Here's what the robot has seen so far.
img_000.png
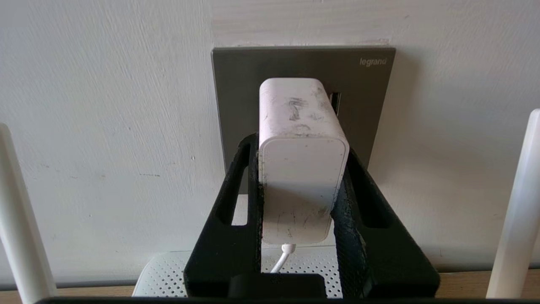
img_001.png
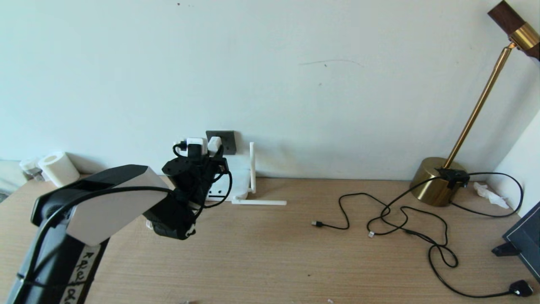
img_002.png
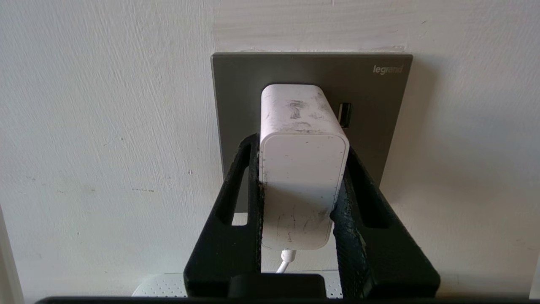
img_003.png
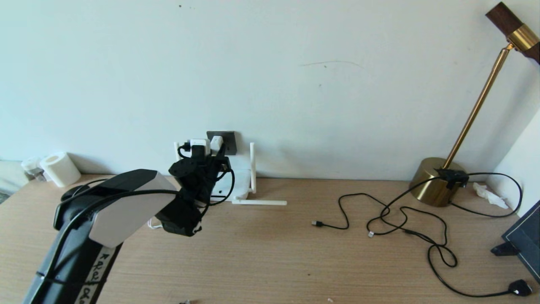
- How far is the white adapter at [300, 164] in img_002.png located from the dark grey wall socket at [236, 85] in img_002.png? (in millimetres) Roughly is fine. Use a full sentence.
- The real-world distance between the white adapter at [300, 164] in img_002.png and the dark grey wall socket at [236, 85] in img_002.png is approximately 52 millimetres.
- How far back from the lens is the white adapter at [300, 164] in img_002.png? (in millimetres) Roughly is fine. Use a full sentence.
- As far as I can tell, the white adapter at [300, 164] in img_002.png is 95 millimetres from the camera.
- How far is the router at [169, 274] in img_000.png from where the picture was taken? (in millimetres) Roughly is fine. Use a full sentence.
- The router at [169, 274] in img_000.png has a depth from the camera of 201 millimetres.
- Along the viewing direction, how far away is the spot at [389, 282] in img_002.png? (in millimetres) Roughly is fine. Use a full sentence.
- The scene depth at the spot at [389, 282] in img_002.png is 63 millimetres.
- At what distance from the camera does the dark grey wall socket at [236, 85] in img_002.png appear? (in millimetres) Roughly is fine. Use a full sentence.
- From where the picture was taken, the dark grey wall socket at [236, 85] in img_002.png is about 124 millimetres away.
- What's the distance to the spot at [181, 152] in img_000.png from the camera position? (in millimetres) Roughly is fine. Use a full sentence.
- Seen from the camera, the spot at [181, 152] in img_000.png lies at a depth of 167 millimetres.
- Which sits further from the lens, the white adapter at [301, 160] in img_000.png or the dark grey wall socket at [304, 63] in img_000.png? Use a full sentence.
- Depth comparison of the dark grey wall socket at [304, 63] in img_000.png and the white adapter at [301, 160] in img_000.png: the farther is the dark grey wall socket.
